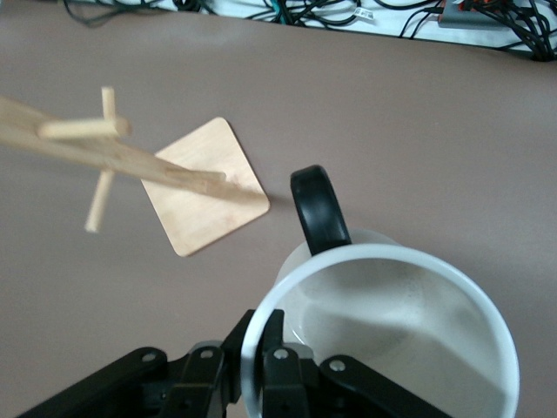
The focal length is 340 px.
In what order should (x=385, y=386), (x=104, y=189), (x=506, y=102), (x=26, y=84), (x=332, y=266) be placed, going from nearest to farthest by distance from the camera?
(x=385, y=386), (x=332, y=266), (x=104, y=189), (x=506, y=102), (x=26, y=84)

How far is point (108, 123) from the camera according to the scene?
0.173 m

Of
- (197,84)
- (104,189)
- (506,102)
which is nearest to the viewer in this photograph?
(104,189)

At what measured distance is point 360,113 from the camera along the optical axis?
0.485 metres

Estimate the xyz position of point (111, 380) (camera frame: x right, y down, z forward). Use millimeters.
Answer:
(-52, 51, 102)

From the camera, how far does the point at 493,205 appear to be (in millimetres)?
454

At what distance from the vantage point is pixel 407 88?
1.565 feet

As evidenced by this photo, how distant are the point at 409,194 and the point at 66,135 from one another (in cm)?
41.1

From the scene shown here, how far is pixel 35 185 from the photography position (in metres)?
0.560

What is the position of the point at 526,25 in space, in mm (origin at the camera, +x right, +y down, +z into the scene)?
(317, -241, 433)

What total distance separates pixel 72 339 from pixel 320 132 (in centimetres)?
50.8

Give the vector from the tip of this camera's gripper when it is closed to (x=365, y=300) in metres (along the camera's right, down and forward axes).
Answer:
(0.055, -0.016, 0.014)

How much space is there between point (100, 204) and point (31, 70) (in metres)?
0.451

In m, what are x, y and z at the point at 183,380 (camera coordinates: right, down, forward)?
(-0.028, 0.048, 0.097)

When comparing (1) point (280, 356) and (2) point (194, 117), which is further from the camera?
(2) point (194, 117)

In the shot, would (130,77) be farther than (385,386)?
Yes

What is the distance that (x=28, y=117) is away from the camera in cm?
20.1

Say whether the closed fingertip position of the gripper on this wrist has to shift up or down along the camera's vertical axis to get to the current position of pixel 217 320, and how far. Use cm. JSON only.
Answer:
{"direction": "down", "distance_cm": 10.0}

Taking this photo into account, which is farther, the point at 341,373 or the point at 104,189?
the point at 104,189

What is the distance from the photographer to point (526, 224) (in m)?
0.447

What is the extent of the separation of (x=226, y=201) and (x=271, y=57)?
0.751 feet

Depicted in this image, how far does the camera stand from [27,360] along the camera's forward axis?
547mm

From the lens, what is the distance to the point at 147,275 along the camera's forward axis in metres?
0.523

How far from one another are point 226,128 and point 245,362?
0.426 m

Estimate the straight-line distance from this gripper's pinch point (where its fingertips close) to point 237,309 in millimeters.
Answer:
350

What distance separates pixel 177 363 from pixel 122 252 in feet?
1.546

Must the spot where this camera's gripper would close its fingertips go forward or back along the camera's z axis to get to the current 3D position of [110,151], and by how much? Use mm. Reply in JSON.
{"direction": "forward", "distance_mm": 113}
